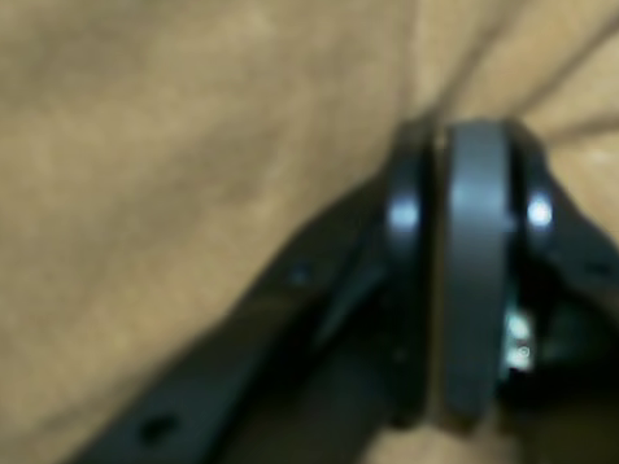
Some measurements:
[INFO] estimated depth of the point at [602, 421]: 77 mm
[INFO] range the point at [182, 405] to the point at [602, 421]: 46 mm
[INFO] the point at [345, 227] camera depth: 98 mm
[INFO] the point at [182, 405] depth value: 72 mm
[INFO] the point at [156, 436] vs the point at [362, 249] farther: the point at [362, 249]
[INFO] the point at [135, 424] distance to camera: 70 mm
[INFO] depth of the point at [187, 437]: 67 mm
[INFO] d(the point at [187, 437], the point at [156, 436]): 4 mm
